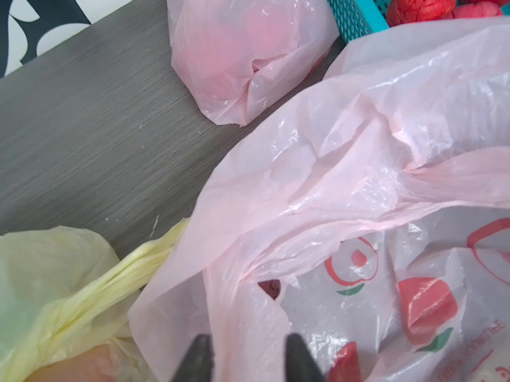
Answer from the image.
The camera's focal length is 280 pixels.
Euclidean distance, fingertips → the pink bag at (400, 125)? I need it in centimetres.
12.6 centimeters

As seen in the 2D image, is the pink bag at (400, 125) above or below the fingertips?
above

